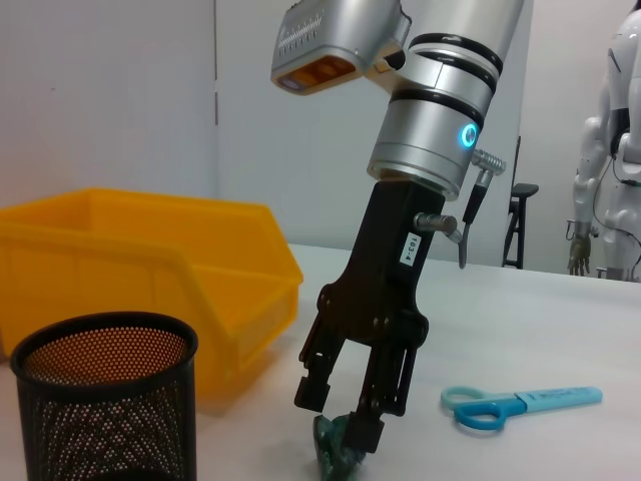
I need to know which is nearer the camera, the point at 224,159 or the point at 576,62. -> the point at 224,159
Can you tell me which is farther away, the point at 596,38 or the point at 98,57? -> the point at 596,38
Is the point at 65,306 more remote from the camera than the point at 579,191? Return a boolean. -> false
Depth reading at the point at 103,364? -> about 0.330 m
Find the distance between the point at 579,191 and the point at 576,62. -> about 0.489 m
